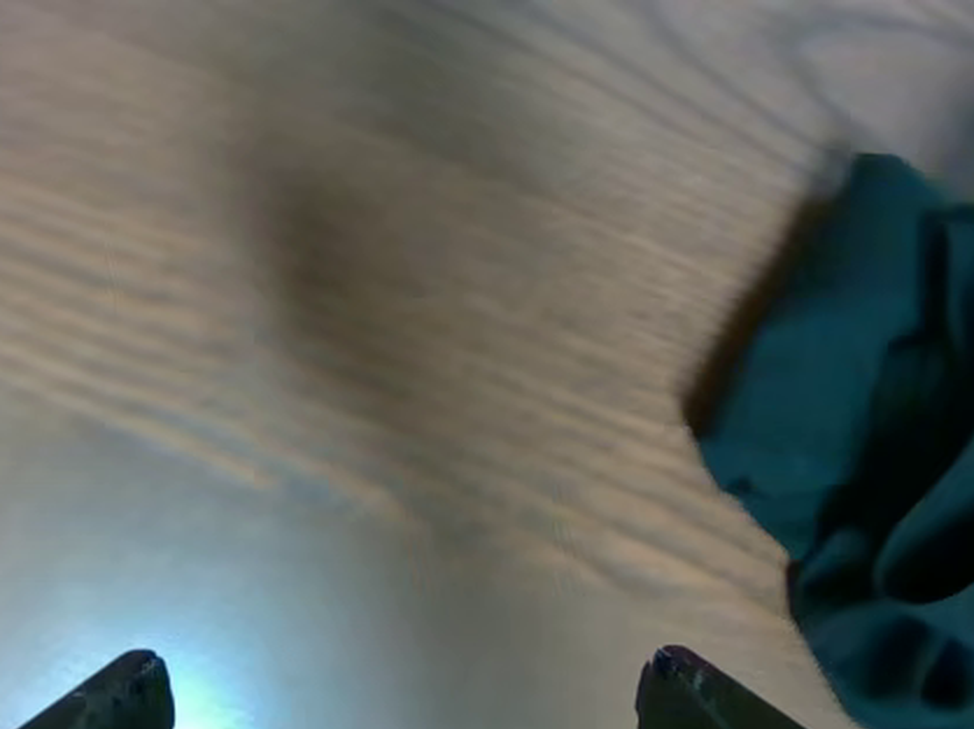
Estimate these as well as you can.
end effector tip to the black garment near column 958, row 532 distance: 250 mm.
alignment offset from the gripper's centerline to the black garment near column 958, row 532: Right: 190 mm, then down: 76 mm.
